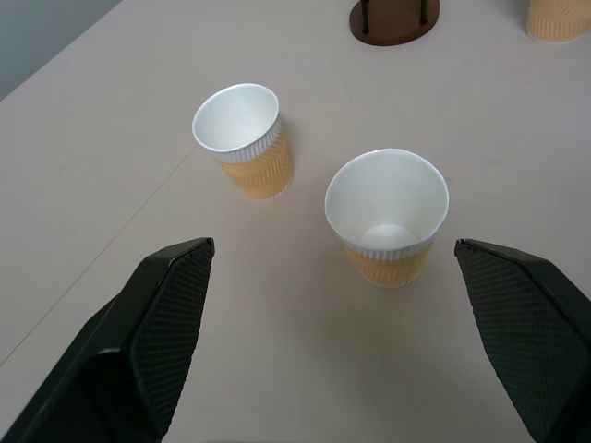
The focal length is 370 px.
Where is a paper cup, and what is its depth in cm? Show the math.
Pixel: (236, 124)
Endpoints: (229, 87), (253, 197)
Size in the image = √((253 − 229)² + (197 − 87)²) = 113 px
True size ≈ 9.6 cm
Distance = focal length × true size / size in the image = 370 × 9.6 / 113 = 31.4 cm
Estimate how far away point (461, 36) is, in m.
0.376
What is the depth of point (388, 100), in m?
0.359
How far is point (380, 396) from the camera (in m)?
0.233
